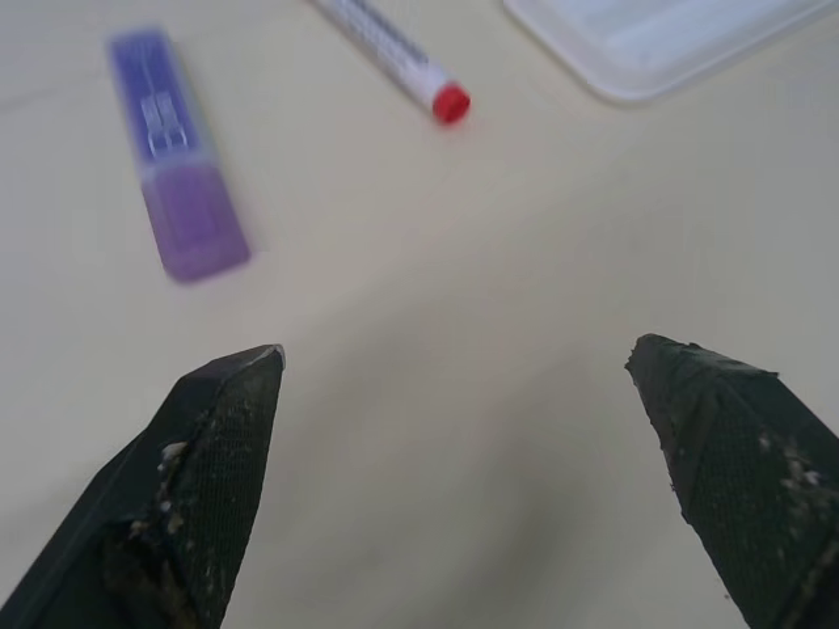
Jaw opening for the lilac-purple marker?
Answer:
2.8 cm.
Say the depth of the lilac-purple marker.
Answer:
17.1 cm.
